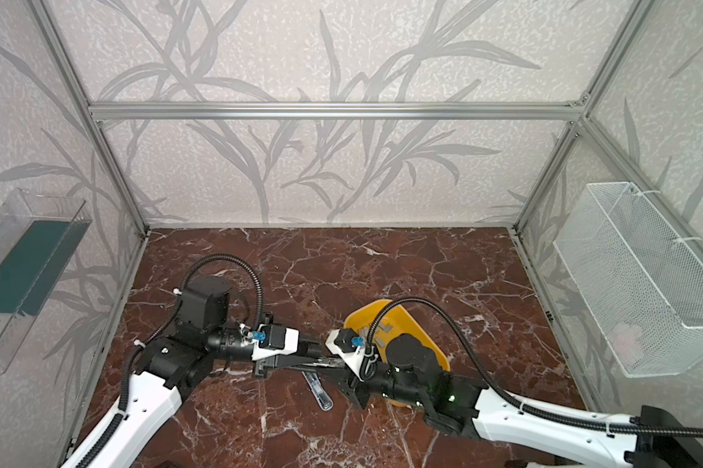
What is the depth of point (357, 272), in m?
1.130
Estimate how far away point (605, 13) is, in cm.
82.3
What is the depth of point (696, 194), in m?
0.717
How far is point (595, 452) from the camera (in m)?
0.458
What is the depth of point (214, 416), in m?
0.874
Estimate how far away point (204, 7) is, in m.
0.810
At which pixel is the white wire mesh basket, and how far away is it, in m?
(668, 327), 0.623 m
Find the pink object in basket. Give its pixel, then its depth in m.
(628, 339), 0.745 m
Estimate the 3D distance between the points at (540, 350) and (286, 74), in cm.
89.9
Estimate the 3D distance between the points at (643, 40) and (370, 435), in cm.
100.2
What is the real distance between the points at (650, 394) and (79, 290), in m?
1.281
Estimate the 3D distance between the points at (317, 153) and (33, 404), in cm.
86.9
